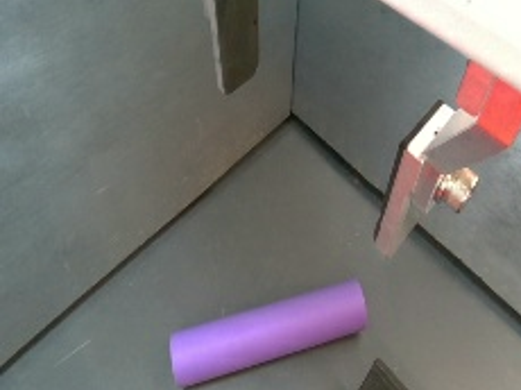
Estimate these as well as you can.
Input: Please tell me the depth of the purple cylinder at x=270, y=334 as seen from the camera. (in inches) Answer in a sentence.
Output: From where the picture was taken, the purple cylinder at x=270, y=334 is about 10.6 inches away.
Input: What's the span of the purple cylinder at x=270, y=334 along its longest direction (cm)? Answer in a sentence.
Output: Taking its longest dimension, the purple cylinder at x=270, y=334 measures about 14.9 centimetres.
